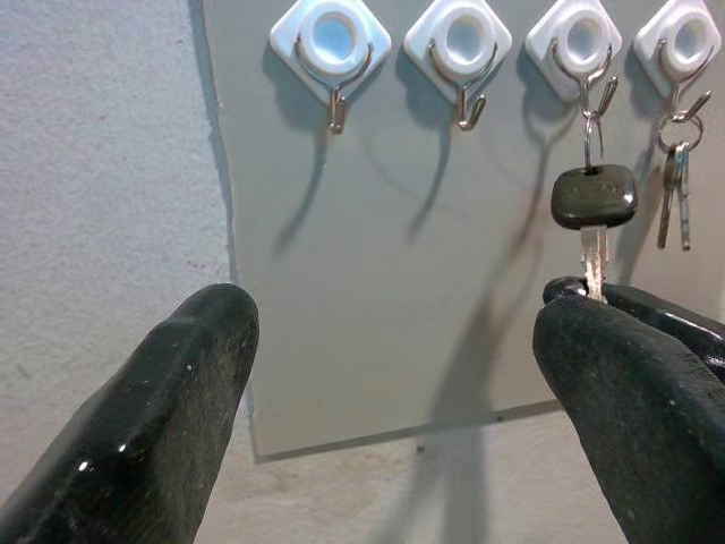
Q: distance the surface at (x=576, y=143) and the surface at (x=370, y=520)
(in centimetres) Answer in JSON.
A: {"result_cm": 23.9}
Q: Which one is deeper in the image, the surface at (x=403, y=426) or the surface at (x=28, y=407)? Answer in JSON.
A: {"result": "surface at (x=403, y=426)"}
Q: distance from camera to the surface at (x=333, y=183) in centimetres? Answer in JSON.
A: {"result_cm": 21.7}
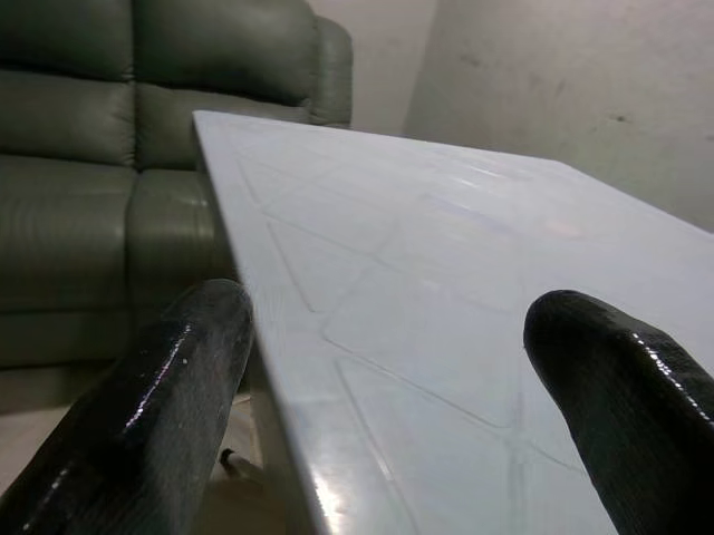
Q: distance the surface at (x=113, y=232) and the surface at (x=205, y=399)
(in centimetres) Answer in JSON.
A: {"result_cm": 91.6}
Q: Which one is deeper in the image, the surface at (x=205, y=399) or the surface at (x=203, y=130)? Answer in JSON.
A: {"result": "surface at (x=203, y=130)"}
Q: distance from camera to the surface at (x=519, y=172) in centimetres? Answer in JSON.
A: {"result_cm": 78.8}
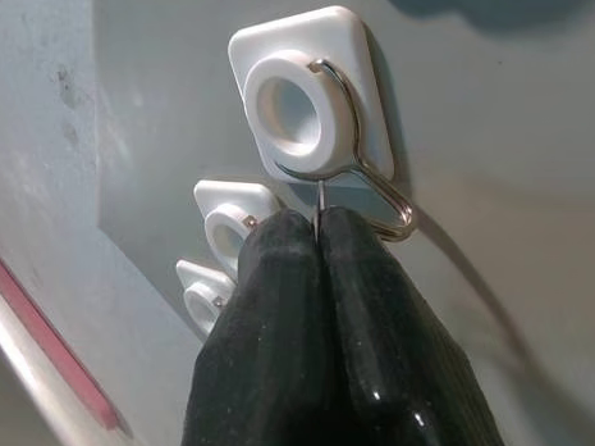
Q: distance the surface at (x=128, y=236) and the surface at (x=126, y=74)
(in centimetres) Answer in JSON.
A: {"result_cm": 11.1}
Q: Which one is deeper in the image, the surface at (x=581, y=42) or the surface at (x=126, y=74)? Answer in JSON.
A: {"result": "surface at (x=126, y=74)"}
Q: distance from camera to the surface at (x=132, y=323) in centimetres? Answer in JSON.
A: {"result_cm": 36.3}
